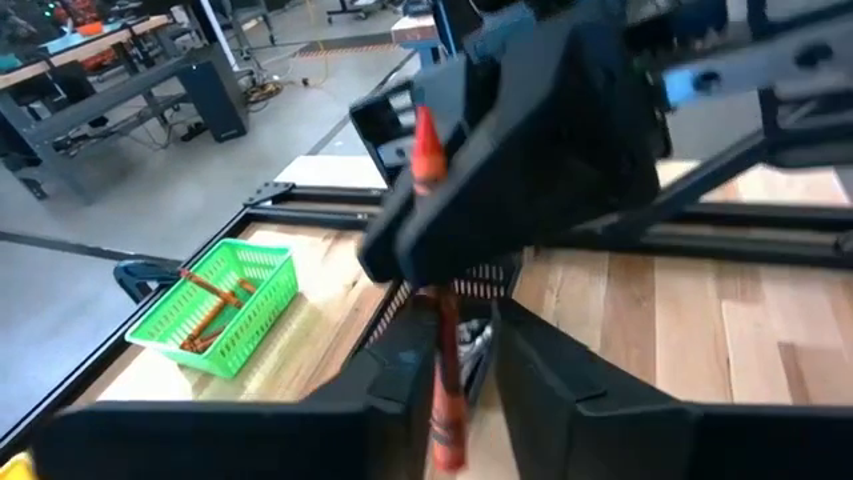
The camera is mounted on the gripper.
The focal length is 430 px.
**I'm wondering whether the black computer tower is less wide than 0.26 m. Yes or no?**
no

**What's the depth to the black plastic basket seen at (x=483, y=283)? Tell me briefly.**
0.429 m.

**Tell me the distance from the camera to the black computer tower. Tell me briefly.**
Roughly 3.118 m.

